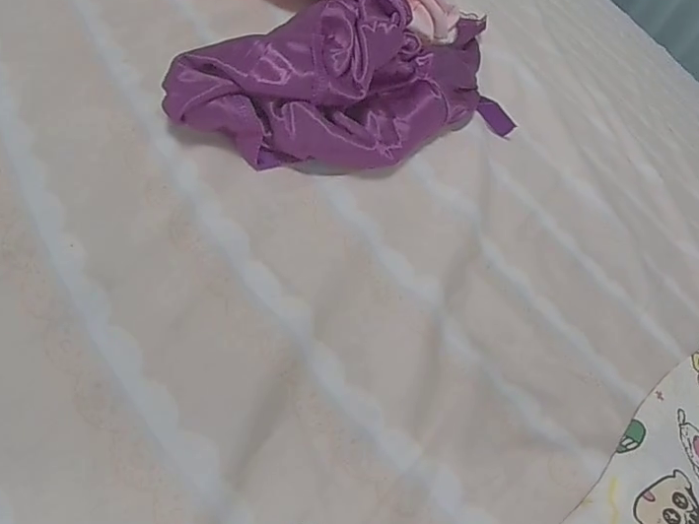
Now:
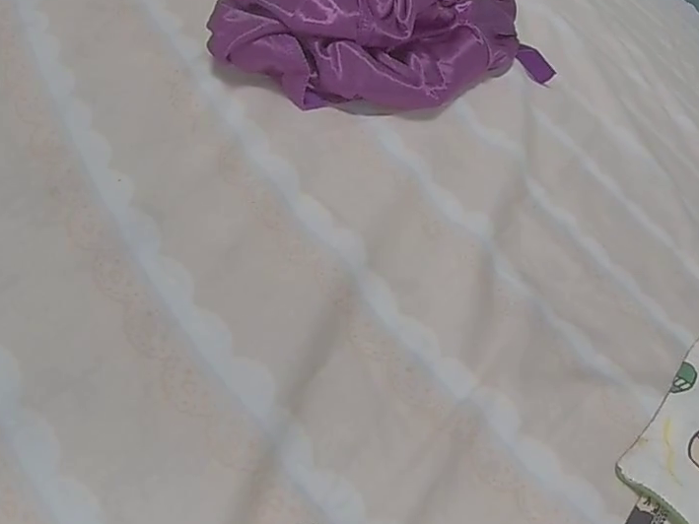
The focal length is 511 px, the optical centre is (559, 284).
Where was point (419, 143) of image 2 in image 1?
[372, 203]
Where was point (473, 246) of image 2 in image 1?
[422, 311]
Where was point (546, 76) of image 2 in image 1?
[506, 129]
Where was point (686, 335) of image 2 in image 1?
[637, 392]
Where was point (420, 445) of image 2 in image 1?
[362, 517]
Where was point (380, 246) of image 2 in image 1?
[327, 314]
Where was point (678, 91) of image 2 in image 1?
[643, 137]
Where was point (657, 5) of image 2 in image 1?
[626, 47]
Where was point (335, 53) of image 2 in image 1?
[289, 114]
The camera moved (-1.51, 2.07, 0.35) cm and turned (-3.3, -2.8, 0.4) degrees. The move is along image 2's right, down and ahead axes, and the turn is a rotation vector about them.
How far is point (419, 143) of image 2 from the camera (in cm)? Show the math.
Match in image 1: (372, 203)
Lens distortion: too large to triangulate
Depth by eye ≈ 30.4 cm
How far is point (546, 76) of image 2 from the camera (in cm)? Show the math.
Match in image 1: (506, 129)
Lens distortion: too large to triangulate
Depth by eye ≈ 43.0 cm
